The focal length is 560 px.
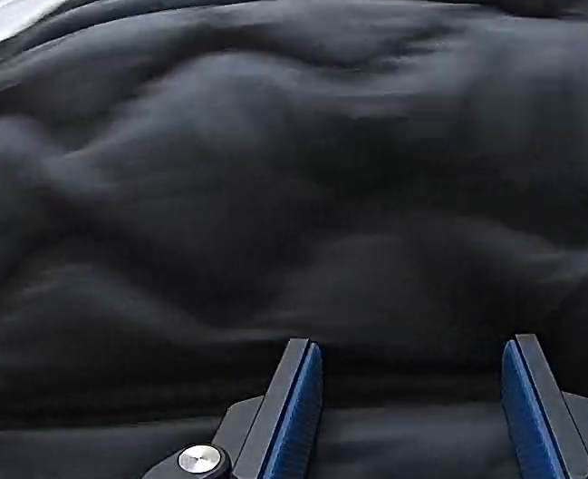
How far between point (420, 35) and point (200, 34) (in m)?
0.075

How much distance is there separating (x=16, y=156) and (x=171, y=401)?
9.7 centimetres

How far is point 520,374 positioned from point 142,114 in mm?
129

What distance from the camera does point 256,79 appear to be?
16.1cm

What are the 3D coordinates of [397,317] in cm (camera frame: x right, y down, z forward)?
(2.4, 1.8, 12.9)

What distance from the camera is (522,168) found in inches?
5.58

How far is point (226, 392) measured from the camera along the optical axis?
0.431 feet

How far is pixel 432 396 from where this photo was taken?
0.401 ft

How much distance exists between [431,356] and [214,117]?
0.286 ft

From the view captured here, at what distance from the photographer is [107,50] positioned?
0.186 m

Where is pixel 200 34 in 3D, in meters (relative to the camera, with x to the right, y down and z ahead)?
(-0.034, -0.068, 0.182)

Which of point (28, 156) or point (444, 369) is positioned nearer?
point (444, 369)

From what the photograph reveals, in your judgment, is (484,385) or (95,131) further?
(95,131)

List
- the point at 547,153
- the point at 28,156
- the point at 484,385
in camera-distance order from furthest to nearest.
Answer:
1. the point at 28,156
2. the point at 547,153
3. the point at 484,385

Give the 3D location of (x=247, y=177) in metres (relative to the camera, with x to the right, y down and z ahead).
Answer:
(-0.012, -0.016, 0.147)

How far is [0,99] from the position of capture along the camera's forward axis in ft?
0.628

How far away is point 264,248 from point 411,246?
0.037 metres

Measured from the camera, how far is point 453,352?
12.4 centimetres

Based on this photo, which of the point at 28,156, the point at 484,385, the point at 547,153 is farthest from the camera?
the point at 28,156

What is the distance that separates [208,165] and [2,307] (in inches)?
3.01

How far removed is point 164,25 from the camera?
0.615 ft

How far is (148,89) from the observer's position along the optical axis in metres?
0.174

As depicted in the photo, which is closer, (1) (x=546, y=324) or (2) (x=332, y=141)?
(1) (x=546, y=324)
